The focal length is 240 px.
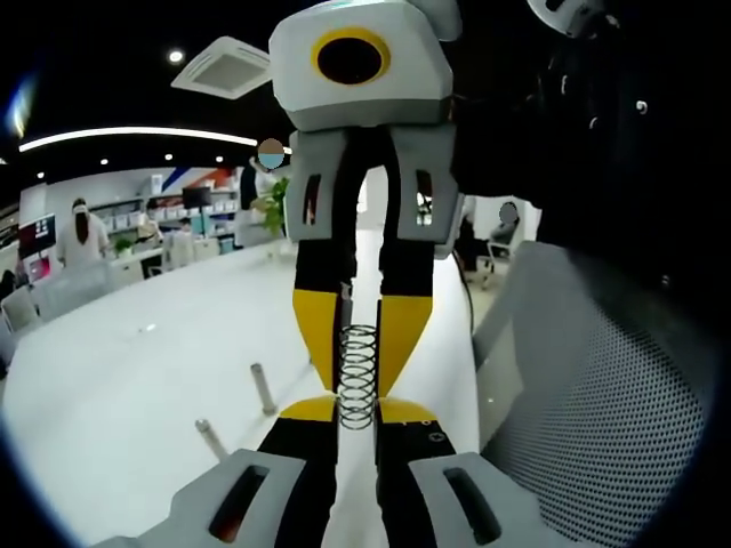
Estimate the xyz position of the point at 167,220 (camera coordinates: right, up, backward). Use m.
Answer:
(-3.659, 1.166, -3.301)

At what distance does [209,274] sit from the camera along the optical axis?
78.1 cm

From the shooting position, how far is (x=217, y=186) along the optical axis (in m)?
4.30

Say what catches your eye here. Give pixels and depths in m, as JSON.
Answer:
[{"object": "spring", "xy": [356, 370], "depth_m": 0.105}]

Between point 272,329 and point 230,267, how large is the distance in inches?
25.12

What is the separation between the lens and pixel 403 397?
0.758ft

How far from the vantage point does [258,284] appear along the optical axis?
0.64 m

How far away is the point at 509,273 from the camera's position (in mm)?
298

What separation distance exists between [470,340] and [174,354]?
46.4cm

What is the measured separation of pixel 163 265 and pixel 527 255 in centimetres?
316.8

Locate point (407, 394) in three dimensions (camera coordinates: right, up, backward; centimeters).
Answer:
(4.7, -11.9, -23.6)

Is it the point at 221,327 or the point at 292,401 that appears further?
the point at 221,327

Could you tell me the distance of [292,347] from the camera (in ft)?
1.08

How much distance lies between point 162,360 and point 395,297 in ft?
1.26

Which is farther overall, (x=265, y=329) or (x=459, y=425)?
(x=265, y=329)

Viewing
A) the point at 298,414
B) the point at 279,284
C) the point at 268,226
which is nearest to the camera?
the point at 298,414

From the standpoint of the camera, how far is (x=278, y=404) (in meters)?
0.22

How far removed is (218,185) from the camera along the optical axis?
4.32 metres
